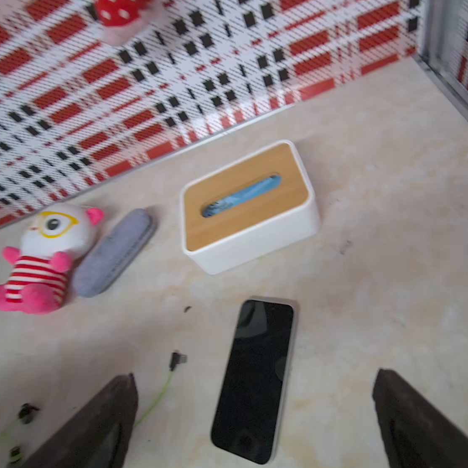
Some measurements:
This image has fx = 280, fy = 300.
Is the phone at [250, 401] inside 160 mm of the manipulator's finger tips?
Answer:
No
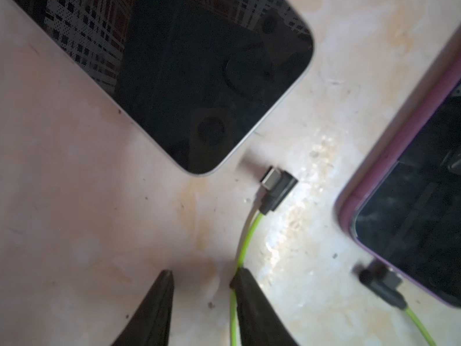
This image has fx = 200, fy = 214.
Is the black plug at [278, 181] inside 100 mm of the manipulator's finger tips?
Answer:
Yes
